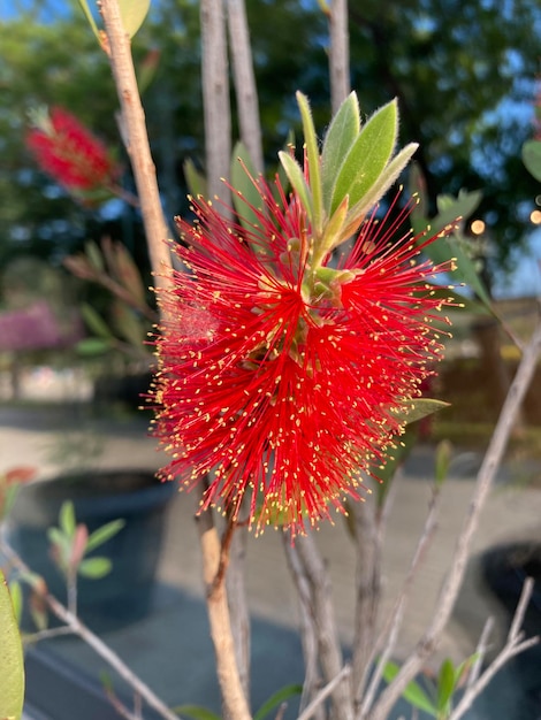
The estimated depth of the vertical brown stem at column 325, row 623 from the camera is 0.349 meters.
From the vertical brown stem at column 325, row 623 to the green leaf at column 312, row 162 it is 0.184 meters.
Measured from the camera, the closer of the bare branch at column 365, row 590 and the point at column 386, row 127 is the point at column 386, row 127.
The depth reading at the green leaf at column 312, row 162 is 0.240 meters.
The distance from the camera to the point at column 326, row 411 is 0.275 meters.
